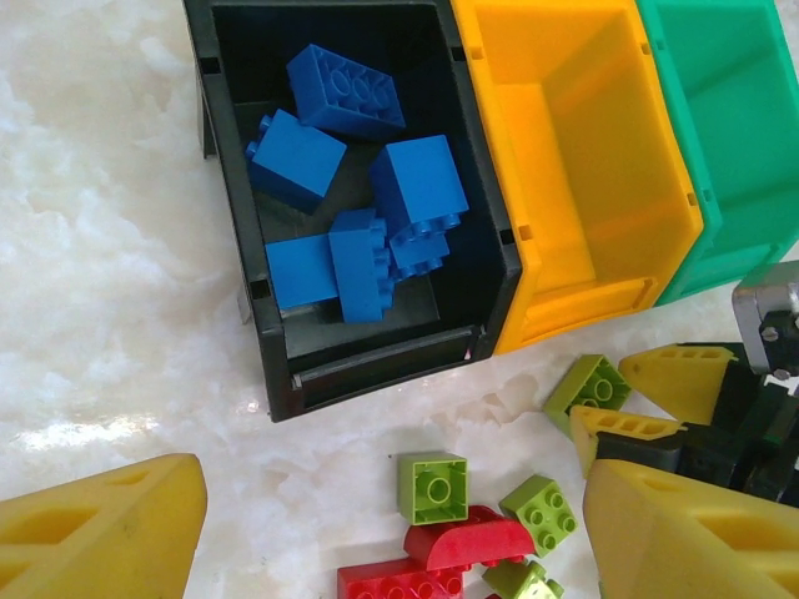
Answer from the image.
Edge to edge, how wide is the blue brick seen at (x=342, y=96)? Tell me briefly.
=> roughly 35 mm
what depth is the orange-yellow bin seen at (x=597, y=190) at
Tell me briefly.
=> Depth: 312 mm.
The small lime brick seen at (x=433, y=479) width? Tell me briefly.
=> I'd put it at 36 mm.
If I'm looking through this camera, how far away is the small lime brick seen at (x=433, y=479)? Tell me briefly.
=> Around 255 mm.
